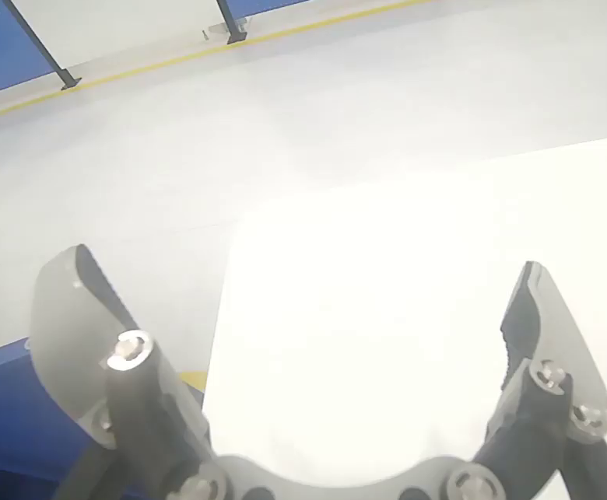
est. distance the surface at [30, 164] to the surface at [312, 165]:
2.01 m
lens-to-surface at [324, 33] distance:
2.51 m
the surface at [181, 3] to the surface at [302, 211] dist:
2.92 m
the surface at [302, 211] camera depth:
0.49 m
deeper object, the surface at [319, 439] vs the surface at [181, 3]:
the surface at [181, 3]
